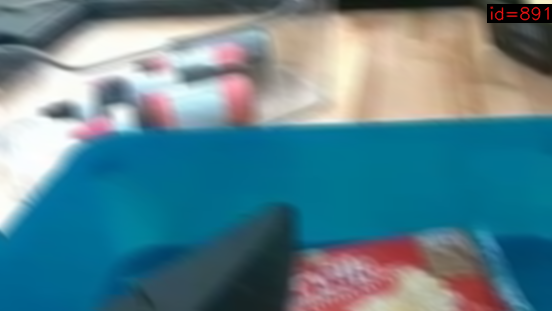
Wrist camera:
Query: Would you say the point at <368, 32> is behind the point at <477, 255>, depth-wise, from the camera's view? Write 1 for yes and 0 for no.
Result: 1
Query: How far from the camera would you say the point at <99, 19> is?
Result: 79.5 cm
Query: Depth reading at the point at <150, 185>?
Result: 37.8 cm
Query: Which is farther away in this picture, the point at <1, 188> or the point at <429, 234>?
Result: the point at <1, 188>
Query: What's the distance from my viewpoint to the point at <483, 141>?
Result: 33.5 cm
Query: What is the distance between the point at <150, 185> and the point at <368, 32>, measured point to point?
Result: 35.7 cm
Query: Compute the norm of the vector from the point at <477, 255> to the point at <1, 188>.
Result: 31.9 cm
